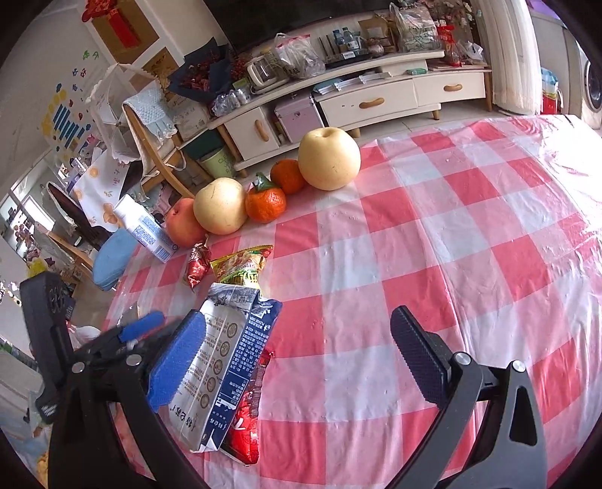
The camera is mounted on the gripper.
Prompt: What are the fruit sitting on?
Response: A red and white checked tablecloth

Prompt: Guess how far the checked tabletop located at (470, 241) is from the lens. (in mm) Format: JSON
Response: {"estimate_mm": 171}

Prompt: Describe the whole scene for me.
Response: A table in a home is covered with a shiny red and white checked cloth, and holds a row of round fruit, a few snack packets and a blue and white packet next to a gripper's left jaw. Most of the right side of the table is clear. Behind it are a low white cabinet with clutter on top, a dark screen, and chairs with cloths and bags hung on them.

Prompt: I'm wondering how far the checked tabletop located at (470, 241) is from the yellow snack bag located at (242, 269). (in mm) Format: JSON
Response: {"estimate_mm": 223}

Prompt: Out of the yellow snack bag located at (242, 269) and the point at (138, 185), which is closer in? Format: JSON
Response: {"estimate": "yellow snack bag located at (242, 269)"}

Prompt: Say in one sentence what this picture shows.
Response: A two-jawed gripper with blue pads is over a red and white checked tablecloth, with a blue and white packet by its left jaw and fruit and snack packets further back.

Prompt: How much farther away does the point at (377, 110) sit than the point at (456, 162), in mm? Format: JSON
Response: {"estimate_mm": 835}

